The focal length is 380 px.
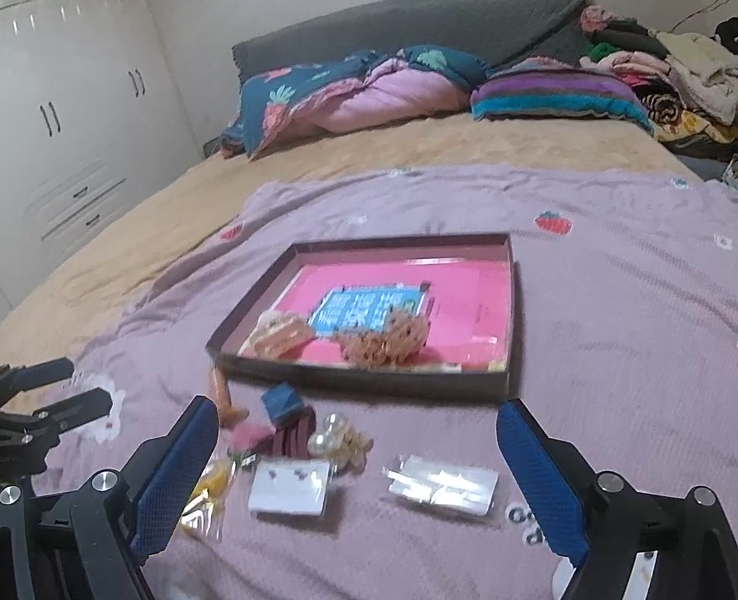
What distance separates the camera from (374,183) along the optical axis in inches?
29.37

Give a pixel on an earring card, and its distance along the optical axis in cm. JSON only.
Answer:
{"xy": [290, 489], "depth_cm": 24.3}

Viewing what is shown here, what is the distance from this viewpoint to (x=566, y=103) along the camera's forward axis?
0.98 meters

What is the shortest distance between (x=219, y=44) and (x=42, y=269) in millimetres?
1933

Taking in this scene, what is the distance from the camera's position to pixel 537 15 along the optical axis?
4.695ft

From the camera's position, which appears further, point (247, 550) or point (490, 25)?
point (490, 25)

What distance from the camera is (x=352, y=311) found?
433 millimetres

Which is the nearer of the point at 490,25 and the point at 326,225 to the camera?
the point at 326,225

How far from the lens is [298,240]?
2.009 ft

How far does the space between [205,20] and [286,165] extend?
79.47 inches

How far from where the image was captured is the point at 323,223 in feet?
2.10

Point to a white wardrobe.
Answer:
(21, 143)

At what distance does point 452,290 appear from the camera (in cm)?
42.8

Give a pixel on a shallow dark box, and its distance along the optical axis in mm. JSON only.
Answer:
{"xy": [361, 380], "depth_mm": 319}

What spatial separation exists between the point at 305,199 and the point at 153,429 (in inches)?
21.36

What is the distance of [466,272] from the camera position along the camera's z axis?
1.482ft

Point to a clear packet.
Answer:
(444, 485)

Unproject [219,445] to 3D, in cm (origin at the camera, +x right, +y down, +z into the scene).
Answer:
(-13.8, 13.5, 31.5)

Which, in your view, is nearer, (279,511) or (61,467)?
(279,511)

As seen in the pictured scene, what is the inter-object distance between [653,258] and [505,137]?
2.223ft

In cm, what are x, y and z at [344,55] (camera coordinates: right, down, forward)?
(-13.1, -141.5, 186.3)
